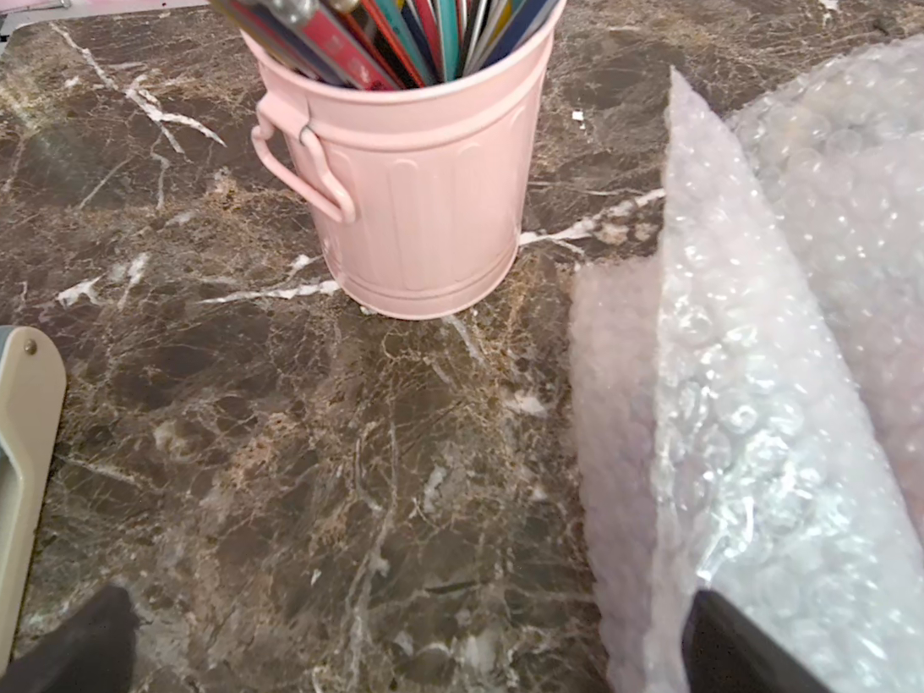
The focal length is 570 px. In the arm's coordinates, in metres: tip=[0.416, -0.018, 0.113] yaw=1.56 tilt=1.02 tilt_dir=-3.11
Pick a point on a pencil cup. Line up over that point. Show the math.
Pencil cup: at (429, 185)
Where the gripper would land: (427, 643)
Gap right in the image: about 0.006 m
Gap up in the image: about 0.109 m
Image right, in the arm's axes = (cos(yaw), sin(yaw)) = (cos(1.56), sin(1.56)) = (0.011, 1.000)
Image up, in the arm's axes = (-sin(yaw), cos(yaw)) = (-1.000, 0.011)
Move = gap right * image right + gap up * image up = 0.006 * (0.011, 1.000) + 0.109 * (-1.000, 0.011) = (-0.109, 0.007) m
Goal = tip + move = (0.416, -0.018) + (-0.109, 0.007) = (0.307, -0.011) m
Distance to move = sqrt((-0.109)^2 + 0.007^2) = 0.109 m
Lined up to begin with (within 0.02 m)? 0.109 >= 0.02, so no
